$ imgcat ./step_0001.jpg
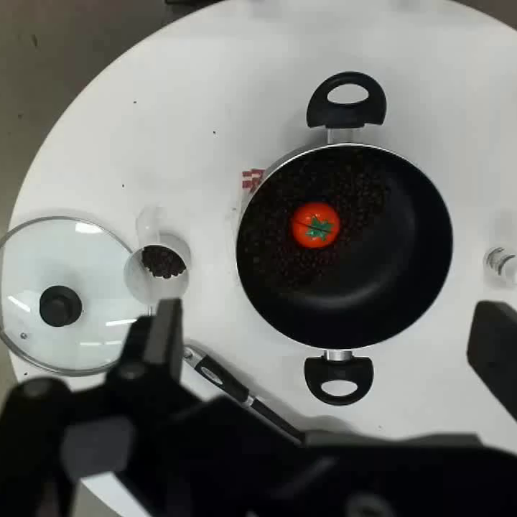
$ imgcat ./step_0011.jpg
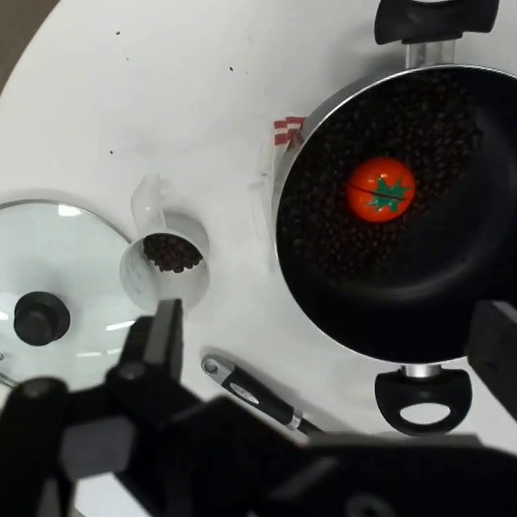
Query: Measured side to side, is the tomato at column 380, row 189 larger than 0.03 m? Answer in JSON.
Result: {"result": true}
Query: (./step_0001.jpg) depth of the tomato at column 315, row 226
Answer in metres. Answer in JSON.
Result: {"result_m": 0.687}
